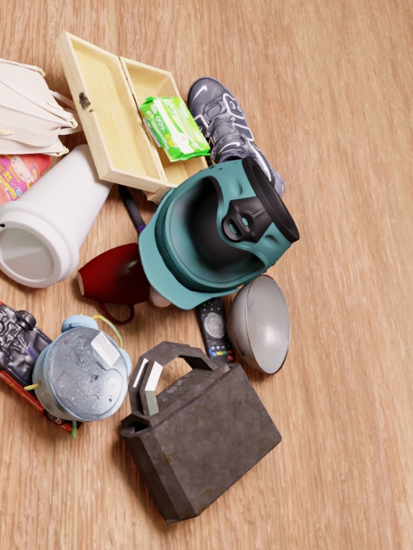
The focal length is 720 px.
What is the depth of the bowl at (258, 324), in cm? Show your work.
Opposite edges: (263, 274), (263, 372)
Physical span across the line of sight: about 14.9 cm
Apparent span = 372 - 274 = 98 px
Depth = focal length * physical span / apparent span = 720 * 14.9 / 98 = 109.5 cm
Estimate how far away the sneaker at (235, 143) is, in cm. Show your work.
Opposite edges: (209, 77), (278, 195)
Physical span across the line of sight: about 22.3 cm
Apparent span = sqrt((278 - 209)^2 + (195 - 77)^2) = 137 px
Depth = focal length * physical span / apparent span = 720 * 22.3 / 137 = 117.2 cm
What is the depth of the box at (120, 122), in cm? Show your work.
Opposite edges: (97, 46), (157, 203)
Physical span across the line of sight: about 26.2 cm
Apparent span = sqrt((157 - 97)^2 + (203 - 46)^2) = 168 px
Depth = focal length * physical span / apparent span = 720 * 26.2 / 168 = 112.3 cm
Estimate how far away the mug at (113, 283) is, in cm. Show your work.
Opposite edges: (106, 251), (128, 323)
Physical span across the line of sight: about 10.8 cm
Apparent span = sqrt((128 - 106)^2 + (323 - 251)^2) = 75 px
Depth = focal length * physical span / apparent span = 720 * 10.8 / 75 = 103.7 cm
